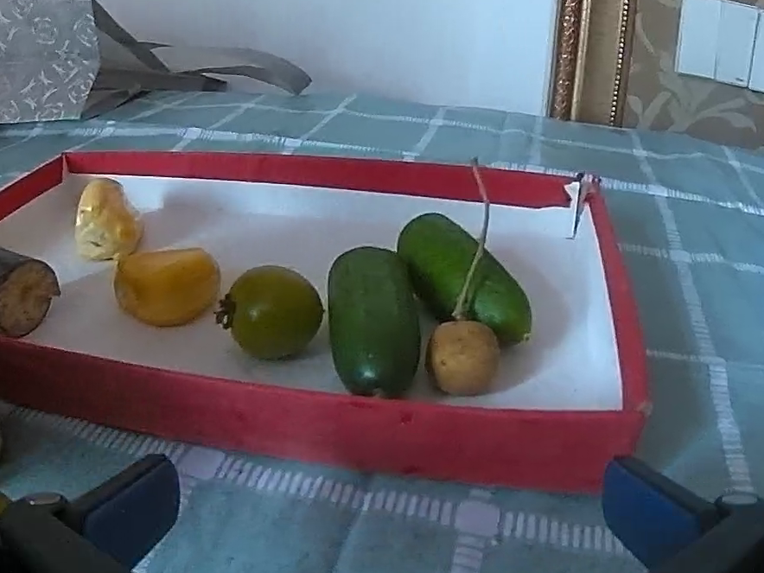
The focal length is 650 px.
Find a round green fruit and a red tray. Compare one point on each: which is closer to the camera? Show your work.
Round green fruit: pixel (276, 312), depth: about 22.9 cm
Red tray: pixel (324, 422), depth: about 18.1 cm
Compare the depths: 18.1 < 22.9
Closer to the camera: red tray
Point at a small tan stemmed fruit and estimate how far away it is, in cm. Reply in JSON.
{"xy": [462, 357], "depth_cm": 21.6}
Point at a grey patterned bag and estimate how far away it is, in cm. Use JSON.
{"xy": [4, 59], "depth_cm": 51.9}
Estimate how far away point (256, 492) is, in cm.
19.0
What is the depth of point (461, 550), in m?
0.173
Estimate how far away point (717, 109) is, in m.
0.614
